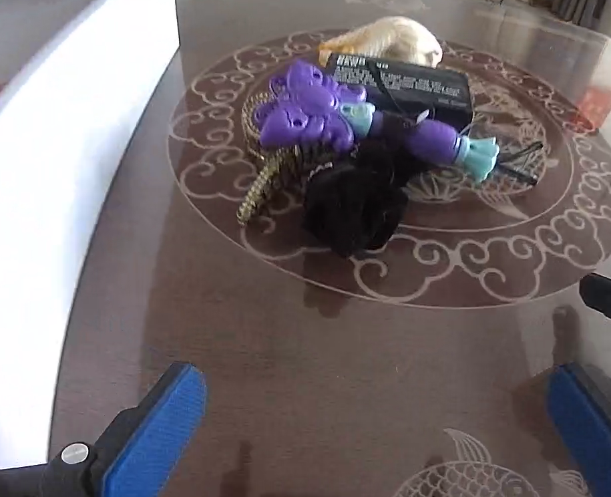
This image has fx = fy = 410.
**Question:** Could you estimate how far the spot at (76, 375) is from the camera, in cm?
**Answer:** About 17 centimetres

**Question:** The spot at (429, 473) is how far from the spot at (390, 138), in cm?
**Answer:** About 16 centimetres

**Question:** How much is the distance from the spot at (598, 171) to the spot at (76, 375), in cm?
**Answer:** About 37 centimetres

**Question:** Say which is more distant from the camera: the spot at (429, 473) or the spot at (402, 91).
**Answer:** The spot at (402, 91)

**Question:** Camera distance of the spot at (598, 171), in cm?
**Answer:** About 26 centimetres

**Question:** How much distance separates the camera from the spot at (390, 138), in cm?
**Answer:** About 20 centimetres

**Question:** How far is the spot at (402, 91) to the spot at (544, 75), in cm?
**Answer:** About 23 centimetres

